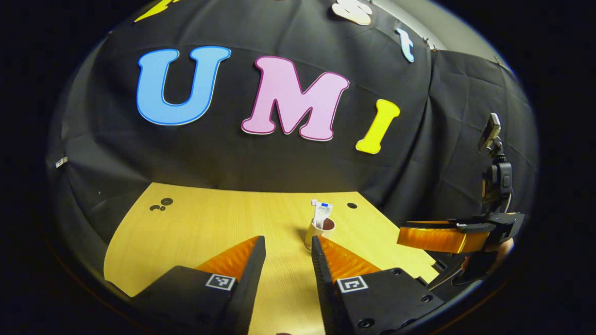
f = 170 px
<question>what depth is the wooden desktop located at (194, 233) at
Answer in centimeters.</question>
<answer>40.7 cm</answer>
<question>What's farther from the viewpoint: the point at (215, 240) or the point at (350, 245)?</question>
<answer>the point at (350, 245)</answer>
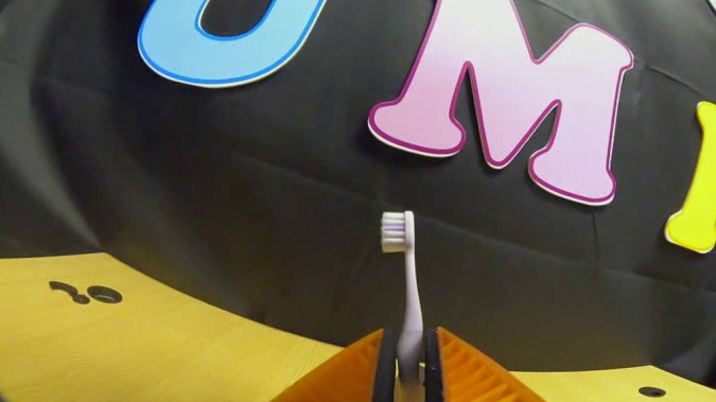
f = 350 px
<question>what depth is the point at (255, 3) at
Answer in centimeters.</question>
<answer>36.6 cm</answer>
